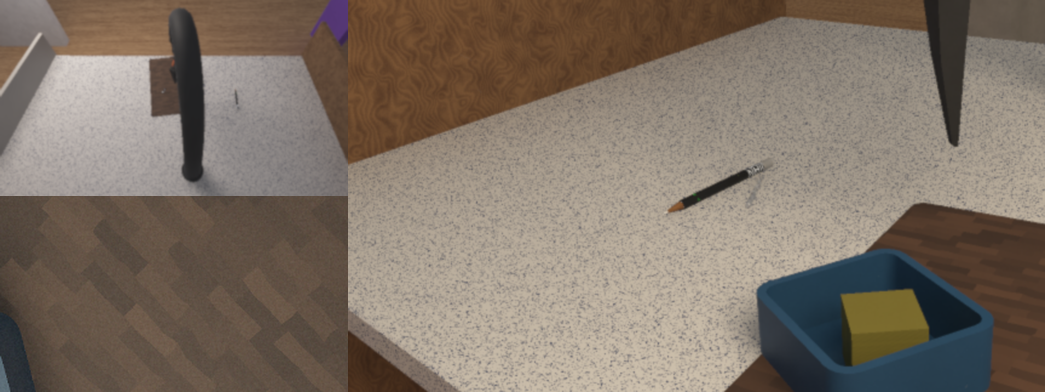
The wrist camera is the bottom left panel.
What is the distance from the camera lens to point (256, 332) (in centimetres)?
22.7

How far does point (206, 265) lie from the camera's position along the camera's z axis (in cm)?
21.7

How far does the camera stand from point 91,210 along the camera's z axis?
203 millimetres

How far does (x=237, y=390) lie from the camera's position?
23.1cm

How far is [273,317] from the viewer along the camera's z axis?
8.93 inches
